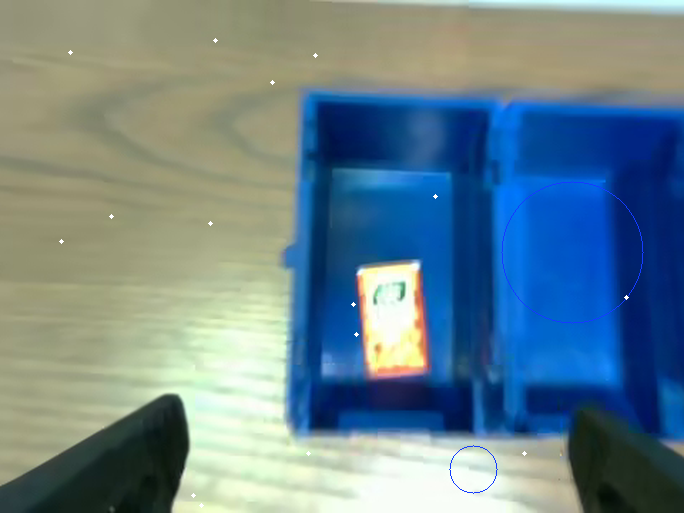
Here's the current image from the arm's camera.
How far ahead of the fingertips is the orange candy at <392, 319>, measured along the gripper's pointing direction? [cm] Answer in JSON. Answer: {"answer_cm": 15}
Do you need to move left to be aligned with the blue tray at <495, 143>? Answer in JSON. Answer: {"answer": false}
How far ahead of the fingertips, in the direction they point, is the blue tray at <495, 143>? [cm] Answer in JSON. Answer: {"answer_cm": 16}
